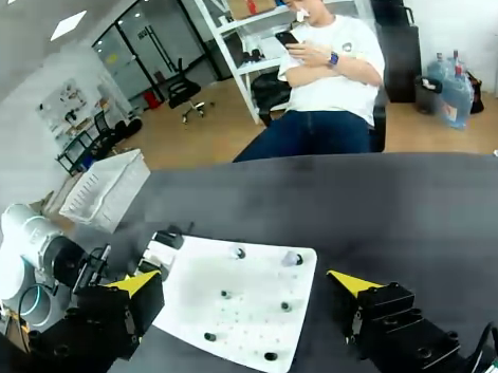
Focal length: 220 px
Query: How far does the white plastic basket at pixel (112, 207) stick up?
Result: About 80 mm
